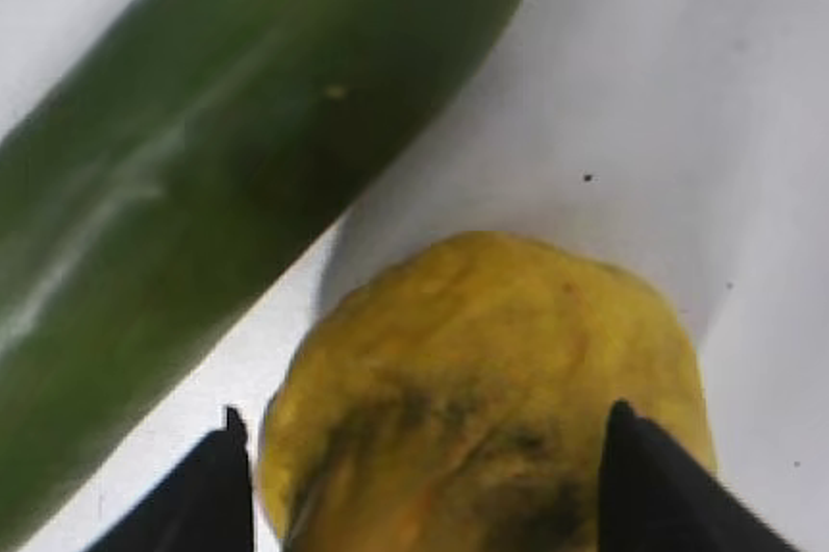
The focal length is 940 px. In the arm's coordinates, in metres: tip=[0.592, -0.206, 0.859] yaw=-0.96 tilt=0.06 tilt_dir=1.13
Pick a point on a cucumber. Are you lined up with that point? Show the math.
Cucumber: pixel (304, 39)
Spot straight below the gripper: (426, 486)
Offset right in the image ≈ -0.015 m
Offset up in the image ≈ 0.053 m
Image right, in the arm's axes = (cos(yaw), sin(yaw)) = (cos(-0.96), sin(-0.96)) = (0.574, -0.819)
Image up, in the arm's axes = (-sin(yaw), cos(yaw)) = (0.819, 0.574)
Move = offset right · image right + offset up · image up = -0.015 · (0.574, -0.819) + 0.053 · (0.819, 0.574) = (0.035, 0.043) m
Target = tip + move = (0.592, -0.206) + (0.035, 0.043) = (0.627, -0.163) m
Length of the move = √(0.035² + 0.043²) = 0.055 m
Lined up (within 0.02 m)? 0.055 ≥ 0.02, so no
